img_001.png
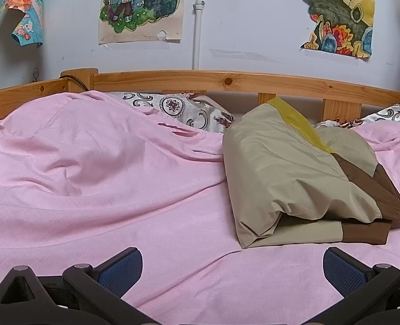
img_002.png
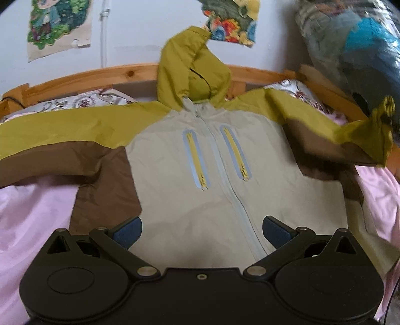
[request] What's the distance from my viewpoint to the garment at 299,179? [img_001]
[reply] about 31.3 centimeters
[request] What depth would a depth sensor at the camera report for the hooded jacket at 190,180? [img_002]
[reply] about 36.3 centimeters
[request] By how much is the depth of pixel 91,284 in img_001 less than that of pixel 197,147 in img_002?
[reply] 33.8 centimeters
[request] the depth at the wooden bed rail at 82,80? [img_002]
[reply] about 42.1 centimeters
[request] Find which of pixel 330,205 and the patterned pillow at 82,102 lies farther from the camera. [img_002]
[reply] the patterned pillow at 82,102
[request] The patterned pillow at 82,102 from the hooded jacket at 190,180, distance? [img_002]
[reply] about 36.8 centimeters
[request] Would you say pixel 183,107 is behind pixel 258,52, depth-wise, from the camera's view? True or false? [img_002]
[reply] false
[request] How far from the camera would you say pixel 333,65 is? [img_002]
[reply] about 37.7 centimeters
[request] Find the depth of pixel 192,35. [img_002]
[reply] about 42.3 centimeters
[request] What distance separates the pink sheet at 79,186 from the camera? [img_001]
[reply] about 34.2 centimeters
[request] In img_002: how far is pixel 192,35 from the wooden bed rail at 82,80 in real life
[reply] about 35.1 centimeters
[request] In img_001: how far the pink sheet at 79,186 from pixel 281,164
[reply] about 26.5 centimeters
